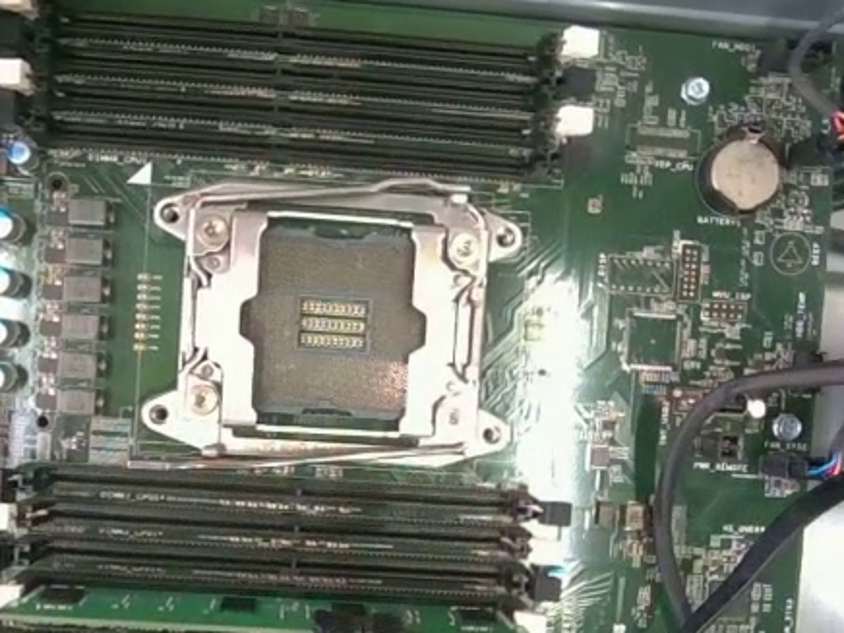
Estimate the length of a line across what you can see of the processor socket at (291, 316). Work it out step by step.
Physical size ≈ 8.3 cm
Edge pixels: (183, 312), (483, 325)
Apparent size = √((483 − 183)² + (325 − 312)²) = 300 px
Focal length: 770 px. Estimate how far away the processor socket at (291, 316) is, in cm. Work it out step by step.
Depth = focal length × physical size ÷ apparent size = 770 × 8.3 ÷ 300 = 21.3 cm
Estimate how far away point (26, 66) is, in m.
0.192
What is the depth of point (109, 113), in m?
0.209
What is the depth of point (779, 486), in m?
0.221
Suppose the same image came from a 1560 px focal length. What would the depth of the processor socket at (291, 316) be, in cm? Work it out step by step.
Depth = focal length × physical size ÷ apparent size = 1560 × 8.3 ÷ 300 = 43.2 cm
